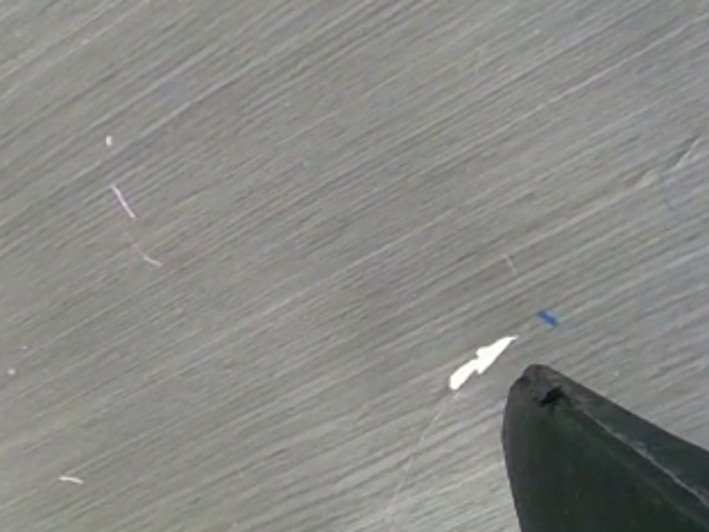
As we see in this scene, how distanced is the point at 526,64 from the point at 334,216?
0.086 metres

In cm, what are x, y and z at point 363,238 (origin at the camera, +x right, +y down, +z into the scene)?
(0.2, -1.0, 36.1)

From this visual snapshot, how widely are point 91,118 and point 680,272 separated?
0.225 meters

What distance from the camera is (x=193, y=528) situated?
14.78 inches

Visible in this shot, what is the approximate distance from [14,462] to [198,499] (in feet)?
0.267

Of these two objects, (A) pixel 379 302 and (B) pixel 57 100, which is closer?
(A) pixel 379 302

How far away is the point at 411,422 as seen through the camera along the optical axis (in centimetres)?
35.9

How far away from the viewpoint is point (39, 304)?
388mm

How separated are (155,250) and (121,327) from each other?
3.4 centimetres

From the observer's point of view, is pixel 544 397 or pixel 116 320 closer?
pixel 544 397

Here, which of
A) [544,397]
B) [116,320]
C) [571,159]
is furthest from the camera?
[116,320]

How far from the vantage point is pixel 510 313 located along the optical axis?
1.154ft

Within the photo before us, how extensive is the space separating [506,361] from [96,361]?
0.158 metres

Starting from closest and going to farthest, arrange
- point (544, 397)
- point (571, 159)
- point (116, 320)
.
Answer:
point (544, 397) → point (571, 159) → point (116, 320)

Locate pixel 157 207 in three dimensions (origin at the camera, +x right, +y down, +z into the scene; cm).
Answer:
(-7.7, -2.3, 37.7)

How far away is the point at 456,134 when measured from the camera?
355mm

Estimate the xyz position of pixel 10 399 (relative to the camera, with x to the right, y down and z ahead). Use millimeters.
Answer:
(-142, 55, 391)

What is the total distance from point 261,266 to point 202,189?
3.8cm

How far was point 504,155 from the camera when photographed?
352 mm

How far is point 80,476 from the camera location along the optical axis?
38.5 centimetres

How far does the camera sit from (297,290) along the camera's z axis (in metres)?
0.367

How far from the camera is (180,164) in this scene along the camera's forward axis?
375mm

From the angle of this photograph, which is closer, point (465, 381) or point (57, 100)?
point (465, 381)
